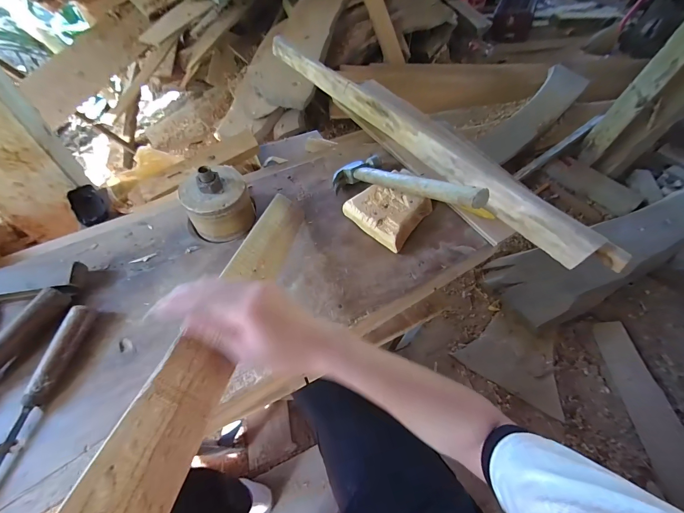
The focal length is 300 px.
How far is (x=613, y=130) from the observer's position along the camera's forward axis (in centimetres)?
158.3

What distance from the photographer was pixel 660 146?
1.838 meters

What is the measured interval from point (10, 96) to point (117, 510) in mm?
711

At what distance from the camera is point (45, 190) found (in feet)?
2.072

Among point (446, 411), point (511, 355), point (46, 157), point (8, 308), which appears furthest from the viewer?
point (511, 355)

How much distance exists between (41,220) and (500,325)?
1414 mm

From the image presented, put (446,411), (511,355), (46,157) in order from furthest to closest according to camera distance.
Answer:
(511,355) > (46,157) > (446,411)

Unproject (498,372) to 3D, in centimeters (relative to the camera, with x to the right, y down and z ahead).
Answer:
(57.5, 42.6, 109.9)

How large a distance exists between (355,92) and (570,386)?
121.5 centimetres

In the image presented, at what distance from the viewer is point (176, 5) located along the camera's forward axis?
1.574 meters

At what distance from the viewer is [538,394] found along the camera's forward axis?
1041 mm

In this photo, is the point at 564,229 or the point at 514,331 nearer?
the point at 564,229

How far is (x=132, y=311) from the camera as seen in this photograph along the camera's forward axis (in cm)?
42.3

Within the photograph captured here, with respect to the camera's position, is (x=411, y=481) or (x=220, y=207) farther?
(x=411, y=481)

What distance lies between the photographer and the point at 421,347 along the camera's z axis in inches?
45.81

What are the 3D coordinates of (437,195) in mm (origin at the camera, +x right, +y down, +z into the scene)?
(129, -83, 403)

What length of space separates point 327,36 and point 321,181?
162.8 cm

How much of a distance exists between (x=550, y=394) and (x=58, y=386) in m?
1.297

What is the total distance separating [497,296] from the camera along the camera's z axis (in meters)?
1.241

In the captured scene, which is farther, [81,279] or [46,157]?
[46,157]

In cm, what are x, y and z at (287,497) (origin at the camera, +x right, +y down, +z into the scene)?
(-15.8, 70.9, 87.7)

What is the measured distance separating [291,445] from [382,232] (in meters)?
0.842

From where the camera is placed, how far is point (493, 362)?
1113 millimetres
